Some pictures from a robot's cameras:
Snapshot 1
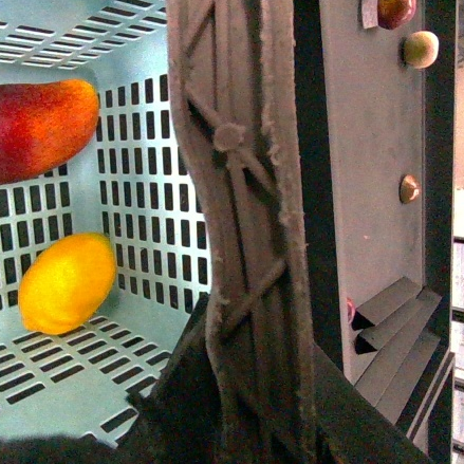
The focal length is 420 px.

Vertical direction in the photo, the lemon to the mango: up.
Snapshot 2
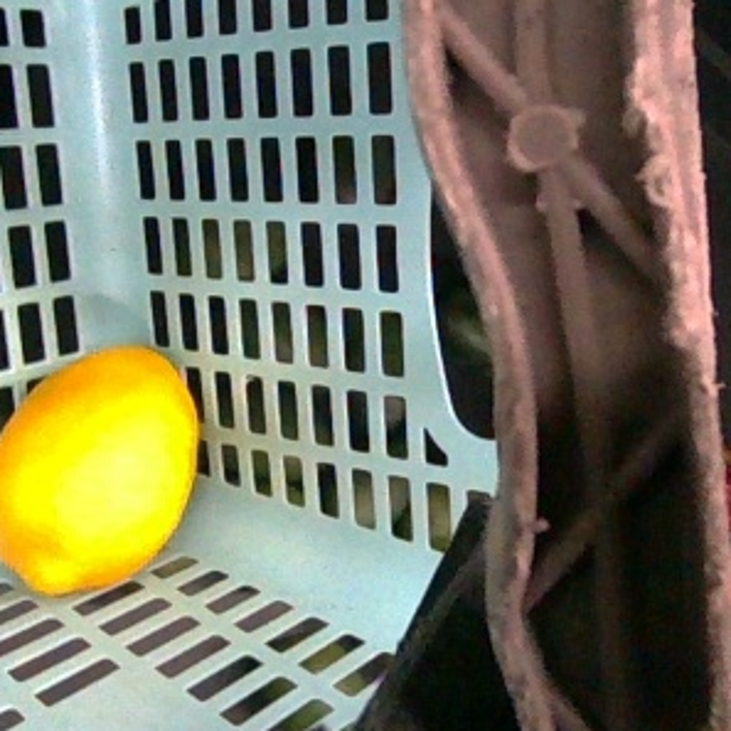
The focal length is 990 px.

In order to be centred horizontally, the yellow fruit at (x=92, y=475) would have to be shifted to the right.
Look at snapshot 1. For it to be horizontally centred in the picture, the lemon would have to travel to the right.
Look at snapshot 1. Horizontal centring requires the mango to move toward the right.
